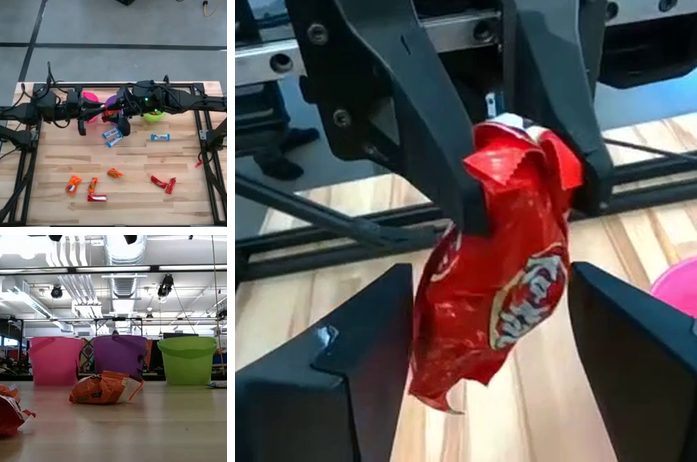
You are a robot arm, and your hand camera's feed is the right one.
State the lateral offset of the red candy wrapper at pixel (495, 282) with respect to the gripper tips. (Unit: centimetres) 0.4cm left
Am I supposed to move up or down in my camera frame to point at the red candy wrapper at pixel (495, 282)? up
